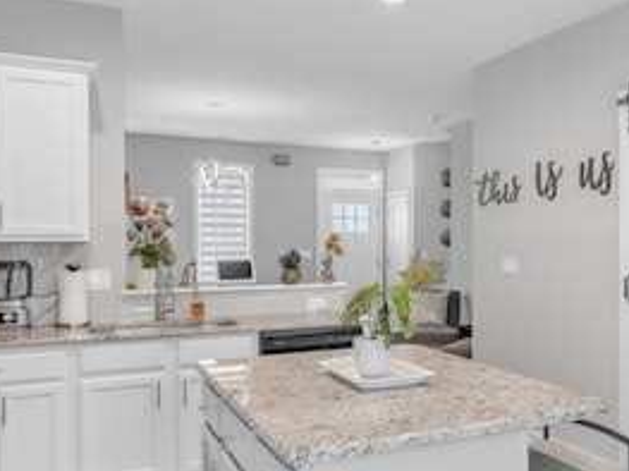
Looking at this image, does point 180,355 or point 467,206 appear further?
point 467,206

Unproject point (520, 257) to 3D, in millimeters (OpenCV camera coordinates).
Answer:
(1439, 151, 4703)

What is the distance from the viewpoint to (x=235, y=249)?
9.76 metres

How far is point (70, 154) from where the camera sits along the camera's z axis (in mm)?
3925

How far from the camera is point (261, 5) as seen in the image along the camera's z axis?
4217 mm

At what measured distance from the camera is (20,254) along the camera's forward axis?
4167mm

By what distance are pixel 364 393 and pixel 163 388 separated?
2002 millimetres

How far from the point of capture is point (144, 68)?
19.1ft

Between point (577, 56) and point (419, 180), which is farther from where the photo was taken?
point (419, 180)

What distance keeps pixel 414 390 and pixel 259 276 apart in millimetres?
7909

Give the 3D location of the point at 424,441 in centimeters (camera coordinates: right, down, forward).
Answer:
(26, 47, 158)

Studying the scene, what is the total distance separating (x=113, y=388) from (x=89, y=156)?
4.23 feet

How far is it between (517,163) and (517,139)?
0.55ft

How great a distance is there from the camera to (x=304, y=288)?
5.11 meters

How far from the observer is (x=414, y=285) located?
204 centimetres

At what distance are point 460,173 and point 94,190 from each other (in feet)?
16.2

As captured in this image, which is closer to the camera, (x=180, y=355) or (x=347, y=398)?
(x=347, y=398)

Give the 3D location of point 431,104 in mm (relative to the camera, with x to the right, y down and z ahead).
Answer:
(1186, -1293, 6868)

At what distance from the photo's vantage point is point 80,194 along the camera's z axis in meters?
3.94

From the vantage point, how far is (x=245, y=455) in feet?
6.67

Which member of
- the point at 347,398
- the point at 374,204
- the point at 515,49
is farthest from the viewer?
the point at 374,204

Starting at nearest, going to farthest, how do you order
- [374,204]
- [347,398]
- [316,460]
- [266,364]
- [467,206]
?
[316,460]
[347,398]
[266,364]
[467,206]
[374,204]

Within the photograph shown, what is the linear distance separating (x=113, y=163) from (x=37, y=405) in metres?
1.42
